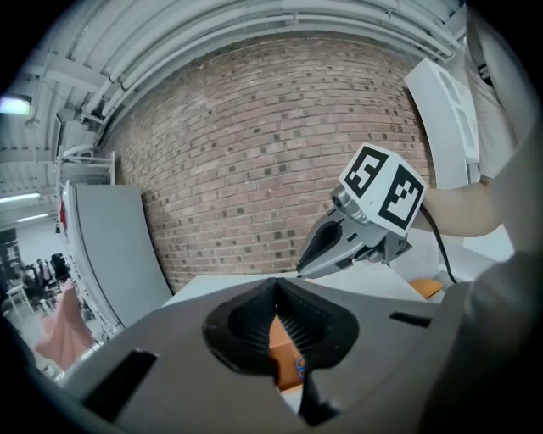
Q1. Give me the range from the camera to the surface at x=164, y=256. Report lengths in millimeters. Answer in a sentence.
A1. Relative to the camera, the surface at x=164, y=256 sits at a depth of 874 millimeters.

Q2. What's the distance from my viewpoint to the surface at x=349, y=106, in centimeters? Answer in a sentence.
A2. From where the picture was taken, the surface at x=349, y=106 is about 55.0 centimeters away.

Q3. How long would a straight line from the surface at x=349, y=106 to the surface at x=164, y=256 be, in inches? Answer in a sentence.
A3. The surface at x=349, y=106 and the surface at x=164, y=256 sit about 68.2 inches from each other.

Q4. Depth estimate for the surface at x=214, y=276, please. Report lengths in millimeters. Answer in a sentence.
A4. The depth of the surface at x=214, y=276 is 812 millimeters.

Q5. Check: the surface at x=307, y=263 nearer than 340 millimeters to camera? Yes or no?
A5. Yes.

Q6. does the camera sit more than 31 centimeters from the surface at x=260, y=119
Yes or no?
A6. Yes.

